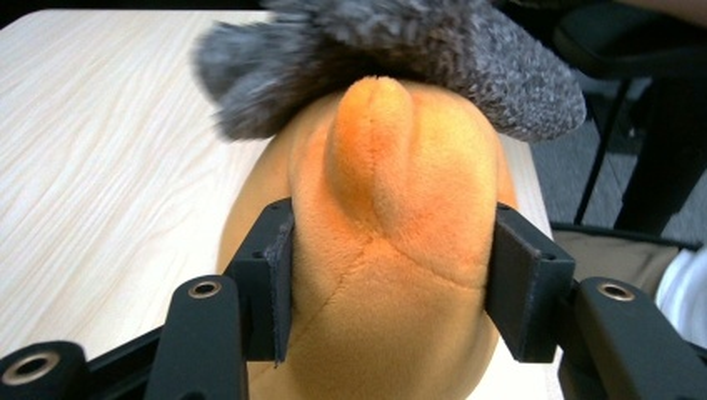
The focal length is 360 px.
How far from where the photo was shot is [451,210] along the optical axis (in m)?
0.079

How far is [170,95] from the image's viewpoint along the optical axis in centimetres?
33.6

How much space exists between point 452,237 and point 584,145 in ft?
4.454

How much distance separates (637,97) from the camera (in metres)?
1.238

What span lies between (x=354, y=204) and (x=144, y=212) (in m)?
0.223

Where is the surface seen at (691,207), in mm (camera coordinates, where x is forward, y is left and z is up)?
(1020, -958, -21)

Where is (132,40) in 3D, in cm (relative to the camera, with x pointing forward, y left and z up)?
(41.1, 25.3, 18.3)

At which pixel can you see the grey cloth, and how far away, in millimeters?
(401, 50), 86 millimeters

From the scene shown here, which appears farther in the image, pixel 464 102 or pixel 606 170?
pixel 606 170

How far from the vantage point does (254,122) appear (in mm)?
108

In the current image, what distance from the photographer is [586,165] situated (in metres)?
1.140

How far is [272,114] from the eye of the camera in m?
0.104

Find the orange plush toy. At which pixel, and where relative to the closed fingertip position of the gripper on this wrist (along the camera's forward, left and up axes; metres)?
(392, 207), offset (-0.036, 0.001, 0.006)

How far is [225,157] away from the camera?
27.9cm

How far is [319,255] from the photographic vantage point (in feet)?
0.258

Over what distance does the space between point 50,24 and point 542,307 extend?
2.016 feet

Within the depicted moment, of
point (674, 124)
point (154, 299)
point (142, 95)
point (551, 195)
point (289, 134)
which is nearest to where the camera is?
point (289, 134)

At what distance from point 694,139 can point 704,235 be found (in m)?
0.849

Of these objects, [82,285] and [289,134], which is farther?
[82,285]
